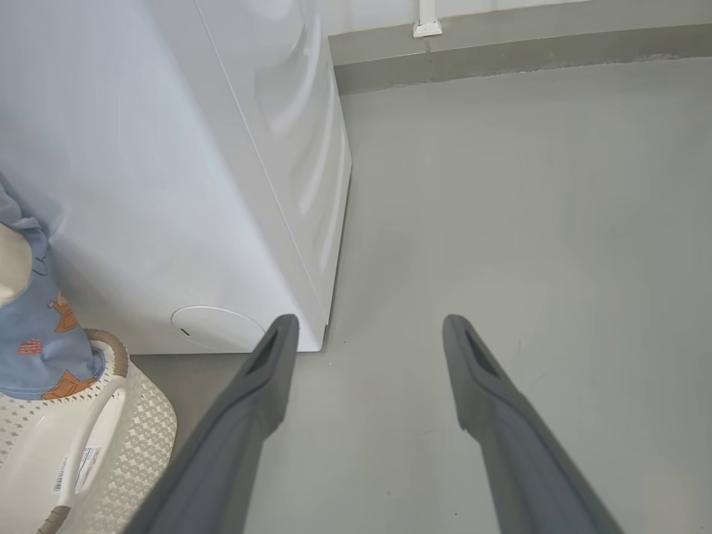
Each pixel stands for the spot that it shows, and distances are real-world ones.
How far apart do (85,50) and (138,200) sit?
4.03 inches

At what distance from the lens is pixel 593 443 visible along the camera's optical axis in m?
0.34

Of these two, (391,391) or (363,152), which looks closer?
(391,391)

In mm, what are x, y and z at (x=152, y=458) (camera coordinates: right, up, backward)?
(-201, -189, -356)

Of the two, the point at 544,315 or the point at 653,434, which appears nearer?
the point at 653,434

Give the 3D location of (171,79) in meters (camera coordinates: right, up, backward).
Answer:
(-0.096, 0.098, -0.188)

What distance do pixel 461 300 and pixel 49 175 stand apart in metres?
0.42

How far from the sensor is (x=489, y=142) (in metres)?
0.68

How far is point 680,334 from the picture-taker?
387 mm

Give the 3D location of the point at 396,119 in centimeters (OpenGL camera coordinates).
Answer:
(8.8, 32.1, -79.1)

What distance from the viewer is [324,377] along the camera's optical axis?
1.407 feet

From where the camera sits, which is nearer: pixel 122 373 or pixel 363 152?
pixel 122 373

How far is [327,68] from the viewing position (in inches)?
20.05

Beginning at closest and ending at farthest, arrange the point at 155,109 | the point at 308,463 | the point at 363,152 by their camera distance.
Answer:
the point at 155,109, the point at 308,463, the point at 363,152

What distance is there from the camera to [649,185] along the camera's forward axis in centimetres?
53.8

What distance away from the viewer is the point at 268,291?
33.3cm

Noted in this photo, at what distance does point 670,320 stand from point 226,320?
487 millimetres

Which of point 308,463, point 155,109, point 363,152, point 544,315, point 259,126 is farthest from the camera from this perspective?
point 363,152

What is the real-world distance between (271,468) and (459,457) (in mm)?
189

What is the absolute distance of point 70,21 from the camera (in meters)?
0.17

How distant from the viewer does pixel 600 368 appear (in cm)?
38.0

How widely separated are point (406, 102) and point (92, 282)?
2.401 feet

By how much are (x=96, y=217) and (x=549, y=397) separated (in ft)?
1.45
